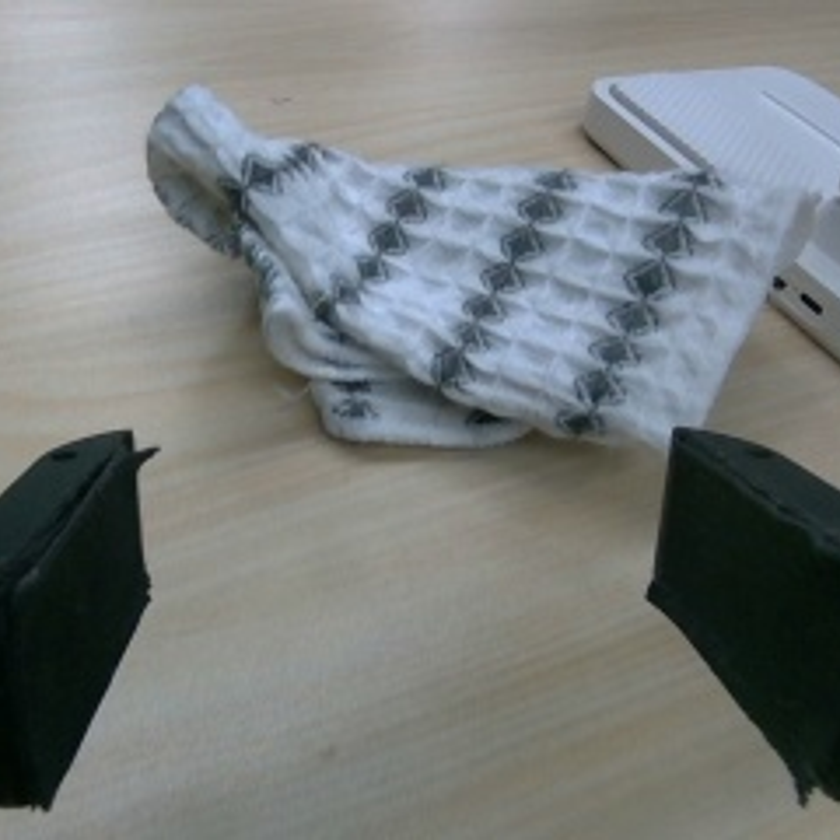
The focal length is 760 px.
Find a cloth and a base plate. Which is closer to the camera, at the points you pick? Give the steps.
Cloth: at (498, 302), depth ≈ 19.3 cm
Base plate: at (747, 120), depth ≈ 29.2 cm
Comparison: 19.3 < 29.2
Closer to the camera: cloth
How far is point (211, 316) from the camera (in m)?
0.222
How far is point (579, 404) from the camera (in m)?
0.177
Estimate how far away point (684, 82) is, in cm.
30.6
